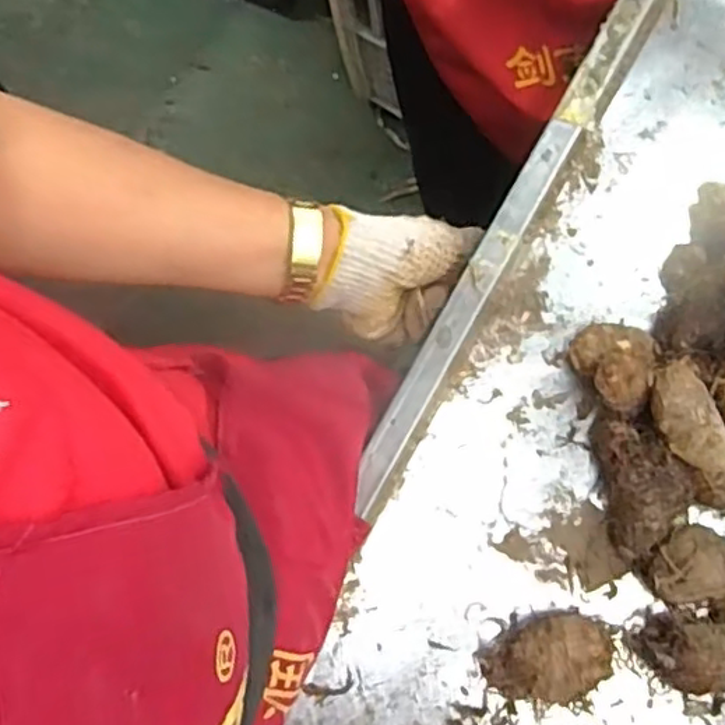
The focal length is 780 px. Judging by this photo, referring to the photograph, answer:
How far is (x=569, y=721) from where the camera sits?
0.433 metres

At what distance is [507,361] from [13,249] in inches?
10.67

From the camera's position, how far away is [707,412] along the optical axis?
1.309 feet

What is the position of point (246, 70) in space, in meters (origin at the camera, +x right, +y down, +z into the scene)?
(-0.193, -0.522, 1.485)

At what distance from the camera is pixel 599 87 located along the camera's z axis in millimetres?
492

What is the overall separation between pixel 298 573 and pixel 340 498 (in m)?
0.051

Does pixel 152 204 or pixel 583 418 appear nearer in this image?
pixel 152 204

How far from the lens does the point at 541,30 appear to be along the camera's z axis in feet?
2.346

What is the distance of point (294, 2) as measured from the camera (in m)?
1.515

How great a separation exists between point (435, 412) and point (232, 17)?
124.7 cm

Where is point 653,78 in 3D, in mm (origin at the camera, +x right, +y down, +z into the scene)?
(199, -192, 512)

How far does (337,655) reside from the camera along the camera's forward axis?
0.461 metres

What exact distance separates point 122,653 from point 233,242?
242 mm

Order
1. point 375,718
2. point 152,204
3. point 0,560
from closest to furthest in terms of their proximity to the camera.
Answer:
point 0,560 → point 152,204 → point 375,718

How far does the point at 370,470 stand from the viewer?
0.460m

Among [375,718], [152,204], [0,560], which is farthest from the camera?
[375,718]

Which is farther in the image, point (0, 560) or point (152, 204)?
point (152, 204)

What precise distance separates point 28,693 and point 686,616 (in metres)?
0.342

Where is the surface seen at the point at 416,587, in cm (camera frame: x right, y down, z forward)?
(3.6, 13.7, 46.8)

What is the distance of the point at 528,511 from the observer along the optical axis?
1.532 feet

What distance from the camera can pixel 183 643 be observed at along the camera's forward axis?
288mm

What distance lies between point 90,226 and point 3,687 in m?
0.239
